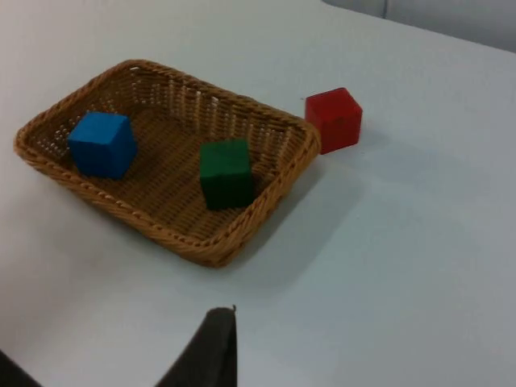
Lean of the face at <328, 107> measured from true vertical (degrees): 88
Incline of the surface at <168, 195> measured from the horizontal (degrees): 2
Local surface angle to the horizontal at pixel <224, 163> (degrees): 1
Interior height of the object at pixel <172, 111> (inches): 2.1
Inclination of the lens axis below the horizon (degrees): 47
